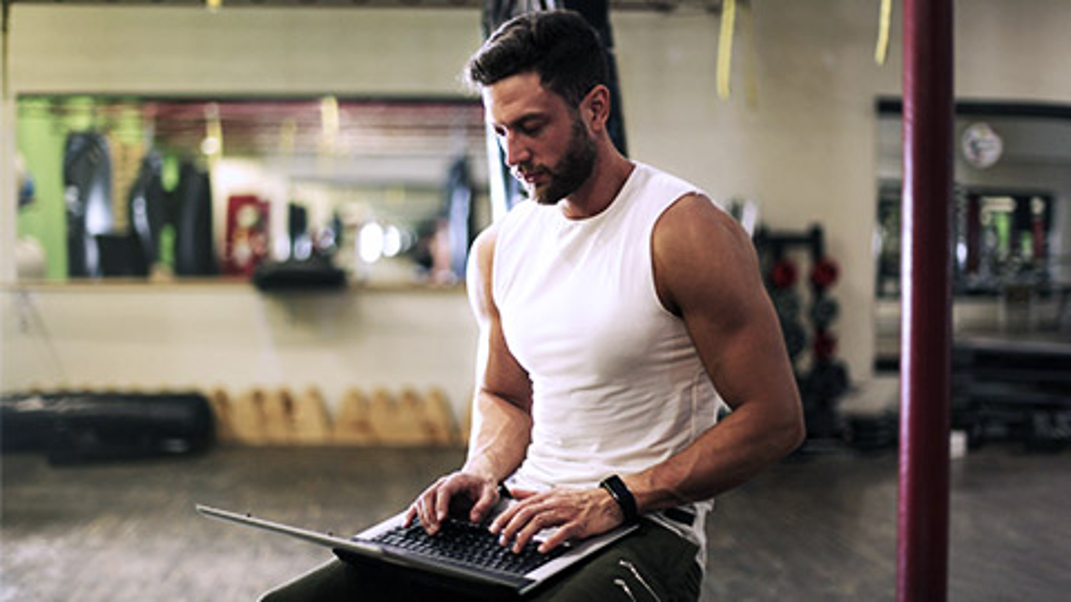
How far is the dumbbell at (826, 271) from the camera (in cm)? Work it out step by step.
Edges: (825, 256), (825, 290)
True size ≈ 20.6 cm
Apparent size = 290 - 256 = 34 px
Focal length ≈ 870 px
Distance = focal length · true size / apparent size = 870 · 20.6 / 34 = 527.1 cm
